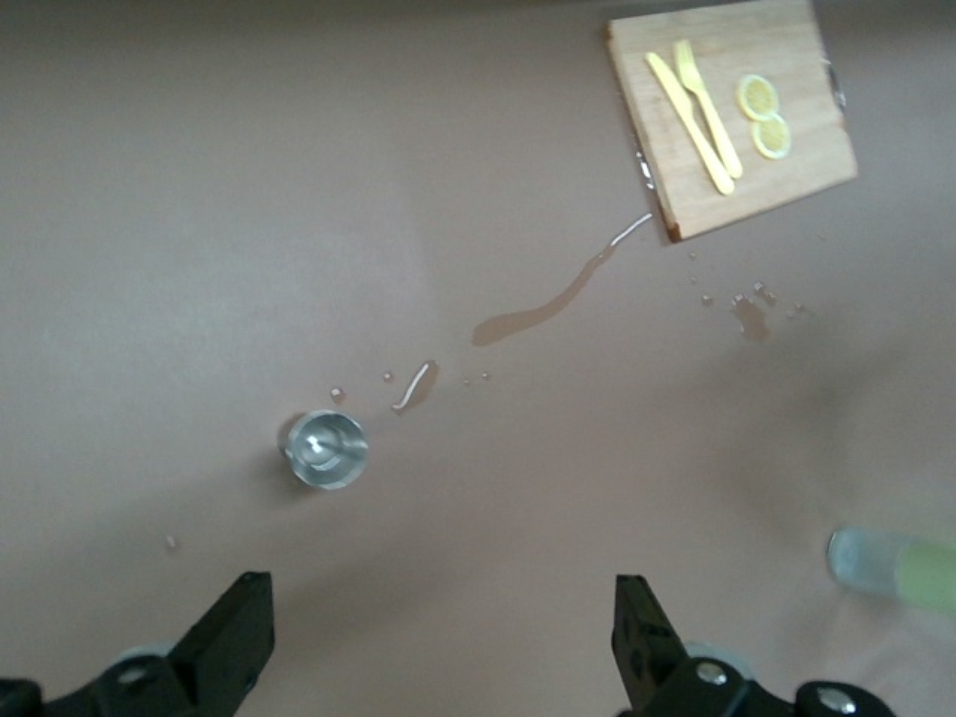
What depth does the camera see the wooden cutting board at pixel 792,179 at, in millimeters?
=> 689 mm
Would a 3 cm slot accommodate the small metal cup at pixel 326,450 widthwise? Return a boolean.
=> false
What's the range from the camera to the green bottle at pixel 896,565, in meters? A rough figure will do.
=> 0.64 m
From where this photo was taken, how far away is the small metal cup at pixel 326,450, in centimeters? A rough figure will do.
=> 45 cm
